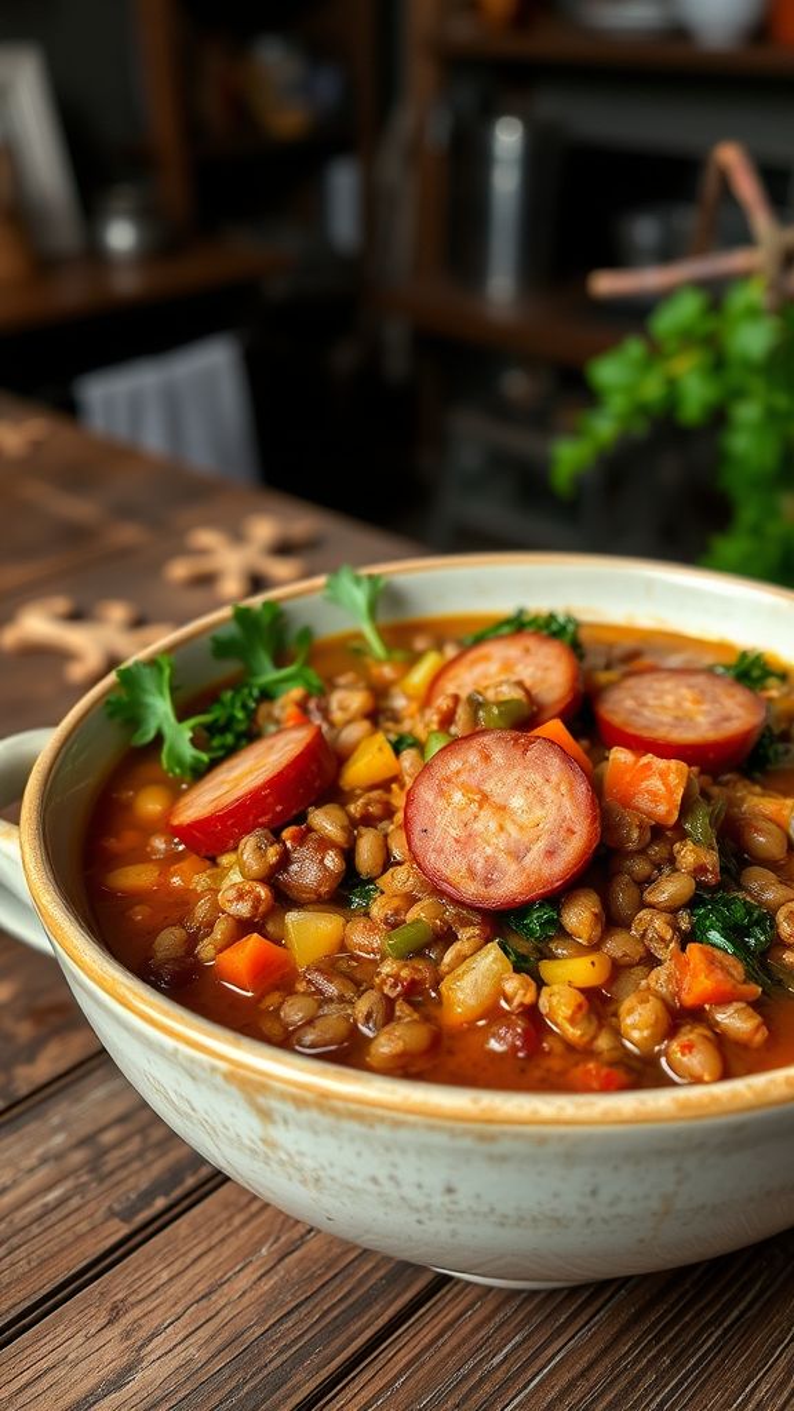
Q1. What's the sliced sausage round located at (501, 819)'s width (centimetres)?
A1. About 3.4 cm

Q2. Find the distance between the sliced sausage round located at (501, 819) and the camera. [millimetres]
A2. About 336 mm

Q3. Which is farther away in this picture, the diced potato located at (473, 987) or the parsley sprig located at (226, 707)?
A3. The parsley sprig

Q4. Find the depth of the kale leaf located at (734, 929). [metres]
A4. About 0.340 m

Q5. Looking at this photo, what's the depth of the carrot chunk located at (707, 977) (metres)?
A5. About 0.324 m

